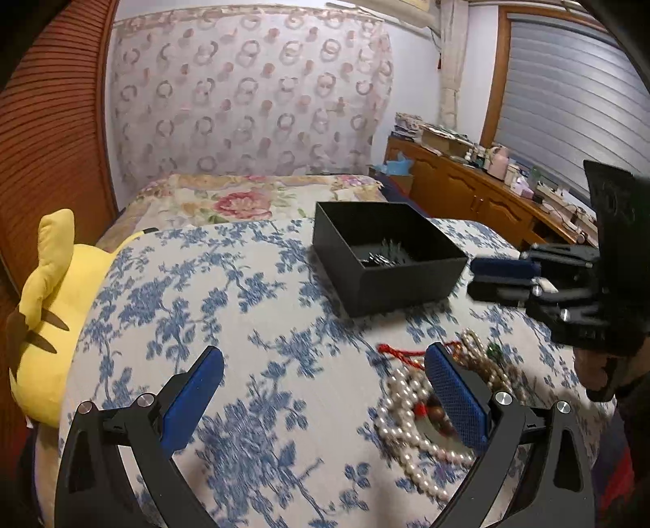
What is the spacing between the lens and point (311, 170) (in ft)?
6.72

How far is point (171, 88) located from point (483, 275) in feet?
7.02

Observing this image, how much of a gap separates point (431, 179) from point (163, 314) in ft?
6.27

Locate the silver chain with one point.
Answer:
(385,260)

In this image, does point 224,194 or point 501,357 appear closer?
point 501,357

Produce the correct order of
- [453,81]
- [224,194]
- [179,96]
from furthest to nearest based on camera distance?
[453,81] > [179,96] > [224,194]

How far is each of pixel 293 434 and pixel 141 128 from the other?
2.20 metres

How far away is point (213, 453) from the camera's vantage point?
0.381 feet

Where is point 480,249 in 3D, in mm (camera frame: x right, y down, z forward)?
(273, -47, 375)

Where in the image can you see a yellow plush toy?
(44, 305)

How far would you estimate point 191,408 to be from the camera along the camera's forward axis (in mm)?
73

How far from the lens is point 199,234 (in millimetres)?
303

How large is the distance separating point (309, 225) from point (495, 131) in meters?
2.07

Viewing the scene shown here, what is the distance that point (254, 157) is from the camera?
181.9 centimetres

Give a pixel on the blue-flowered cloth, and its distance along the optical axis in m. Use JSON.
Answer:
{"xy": [243, 325], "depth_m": 0.202}

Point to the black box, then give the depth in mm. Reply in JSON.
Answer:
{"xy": [400, 280], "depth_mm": 209}

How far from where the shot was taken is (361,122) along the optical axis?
1.85 m

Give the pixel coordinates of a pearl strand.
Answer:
(400, 418)

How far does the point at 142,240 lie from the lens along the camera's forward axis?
0.28m

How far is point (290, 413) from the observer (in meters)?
0.15

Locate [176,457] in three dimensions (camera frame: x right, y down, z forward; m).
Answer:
(-0.094, 0.115, 0.106)

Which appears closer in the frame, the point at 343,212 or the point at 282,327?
the point at 282,327
